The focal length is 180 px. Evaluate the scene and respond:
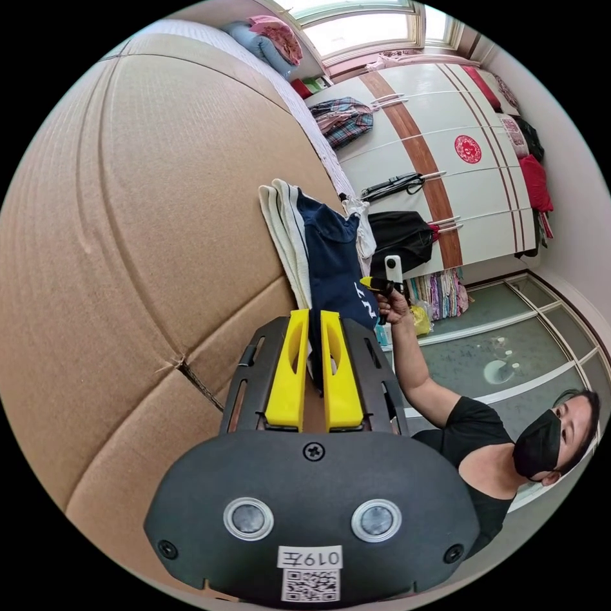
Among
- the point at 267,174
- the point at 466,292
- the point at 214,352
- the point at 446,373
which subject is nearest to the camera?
the point at 214,352

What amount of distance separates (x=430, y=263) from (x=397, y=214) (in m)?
0.774

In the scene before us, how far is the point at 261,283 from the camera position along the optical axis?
27.1 cm

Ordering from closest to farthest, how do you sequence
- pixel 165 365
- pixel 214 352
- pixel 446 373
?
1. pixel 165 365
2. pixel 214 352
3. pixel 446 373

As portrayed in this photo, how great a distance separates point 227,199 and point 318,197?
1.055 ft

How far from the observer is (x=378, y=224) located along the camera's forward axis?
1.922 m

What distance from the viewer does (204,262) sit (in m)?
0.192

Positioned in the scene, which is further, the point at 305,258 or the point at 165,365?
the point at 305,258

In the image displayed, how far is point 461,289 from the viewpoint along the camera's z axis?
6.961 feet

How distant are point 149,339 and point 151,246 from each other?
9.0 cm

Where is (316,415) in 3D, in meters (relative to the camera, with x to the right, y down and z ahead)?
(0.021, 0.214, 0.314)

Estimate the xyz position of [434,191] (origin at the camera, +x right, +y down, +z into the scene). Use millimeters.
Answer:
(1550, -1393, 1599)

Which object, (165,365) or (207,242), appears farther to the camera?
(207,242)

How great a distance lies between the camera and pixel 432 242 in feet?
6.008

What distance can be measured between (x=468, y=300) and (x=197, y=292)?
11.216 feet

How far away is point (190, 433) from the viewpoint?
0.128 m

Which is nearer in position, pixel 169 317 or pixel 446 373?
pixel 169 317

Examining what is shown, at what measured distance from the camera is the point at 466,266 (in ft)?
7.012

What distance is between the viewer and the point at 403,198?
179.3 cm

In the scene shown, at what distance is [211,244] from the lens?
0.203m

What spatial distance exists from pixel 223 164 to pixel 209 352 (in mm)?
286

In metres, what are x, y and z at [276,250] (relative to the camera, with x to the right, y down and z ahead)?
(-0.052, -0.099, 0.316)

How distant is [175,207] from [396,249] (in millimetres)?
2242
